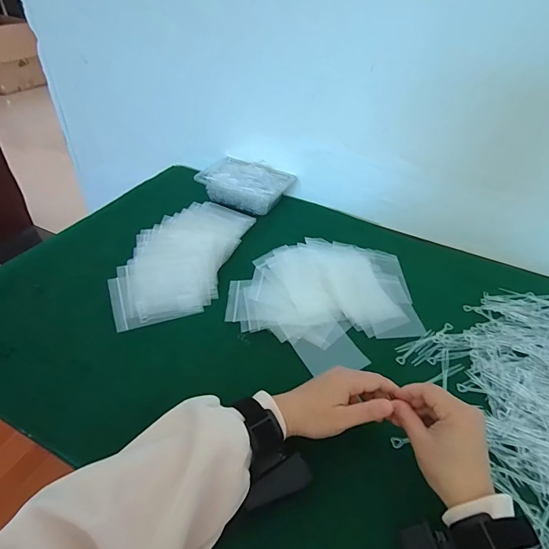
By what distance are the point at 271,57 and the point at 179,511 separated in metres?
0.987

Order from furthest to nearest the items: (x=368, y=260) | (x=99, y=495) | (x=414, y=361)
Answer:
1. (x=368, y=260)
2. (x=414, y=361)
3. (x=99, y=495)

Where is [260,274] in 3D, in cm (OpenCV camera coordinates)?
(-2.1, 0.0, 57.9)

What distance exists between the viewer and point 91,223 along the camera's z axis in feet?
2.231

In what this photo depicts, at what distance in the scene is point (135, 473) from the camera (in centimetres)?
33.1

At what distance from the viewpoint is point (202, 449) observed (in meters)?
0.328

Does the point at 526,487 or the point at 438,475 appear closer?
the point at 438,475

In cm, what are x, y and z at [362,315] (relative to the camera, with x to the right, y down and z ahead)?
(13.0, 6.1, 55.5)

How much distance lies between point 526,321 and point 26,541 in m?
0.642

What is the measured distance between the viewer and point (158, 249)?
0.601m

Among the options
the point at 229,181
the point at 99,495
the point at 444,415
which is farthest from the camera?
the point at 229,181

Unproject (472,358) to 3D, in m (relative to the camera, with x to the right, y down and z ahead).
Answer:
(0.268, 0.114, 0.510)

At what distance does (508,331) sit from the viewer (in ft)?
1.790

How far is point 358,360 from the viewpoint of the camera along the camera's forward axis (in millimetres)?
503

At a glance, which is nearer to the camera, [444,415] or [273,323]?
[444,415]

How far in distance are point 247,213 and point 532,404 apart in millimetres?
553

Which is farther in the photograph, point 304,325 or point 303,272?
point 303,272

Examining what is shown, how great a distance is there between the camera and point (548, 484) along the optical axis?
390 millimetres

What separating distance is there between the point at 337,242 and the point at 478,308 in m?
0.247

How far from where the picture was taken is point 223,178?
2.464 feet

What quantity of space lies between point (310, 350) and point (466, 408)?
20.7 cm

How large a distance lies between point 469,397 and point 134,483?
391mm

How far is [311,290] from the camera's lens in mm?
576
